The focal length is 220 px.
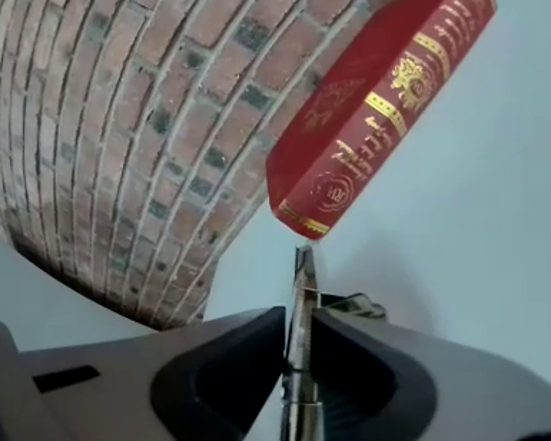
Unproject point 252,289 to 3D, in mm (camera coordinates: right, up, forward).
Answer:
(-28, -83, 256)

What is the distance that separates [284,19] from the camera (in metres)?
0.22

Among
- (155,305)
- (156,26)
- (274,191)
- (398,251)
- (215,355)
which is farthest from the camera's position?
(155,305)

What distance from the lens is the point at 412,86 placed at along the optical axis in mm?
110

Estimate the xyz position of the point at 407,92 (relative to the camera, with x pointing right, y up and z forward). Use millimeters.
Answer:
(84, 83, 111)

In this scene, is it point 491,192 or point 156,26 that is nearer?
point 491,192

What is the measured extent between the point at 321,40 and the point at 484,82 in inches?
9.02

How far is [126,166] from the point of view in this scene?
358mm

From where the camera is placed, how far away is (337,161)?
13.5cm

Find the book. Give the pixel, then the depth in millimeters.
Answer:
(388,96), 114 millimeters

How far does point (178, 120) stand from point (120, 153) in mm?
137

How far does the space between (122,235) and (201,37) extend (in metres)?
0.45

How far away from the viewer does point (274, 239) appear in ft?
0.88

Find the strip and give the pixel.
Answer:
(299, 315)

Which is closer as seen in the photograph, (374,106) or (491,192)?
(491,192)

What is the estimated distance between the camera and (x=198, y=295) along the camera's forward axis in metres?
0.59

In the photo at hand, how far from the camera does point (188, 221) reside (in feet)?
1.41

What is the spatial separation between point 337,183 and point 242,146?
234mm

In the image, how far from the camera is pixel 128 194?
1.292ft
